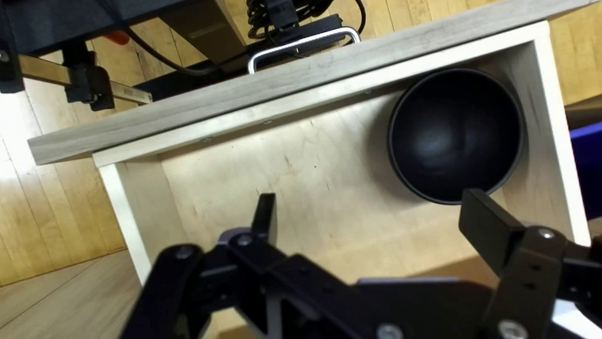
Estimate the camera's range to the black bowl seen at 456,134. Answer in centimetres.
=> 34.6 centimetres from the camera.
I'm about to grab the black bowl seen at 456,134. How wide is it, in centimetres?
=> My estimate is 11.9 centimetres.
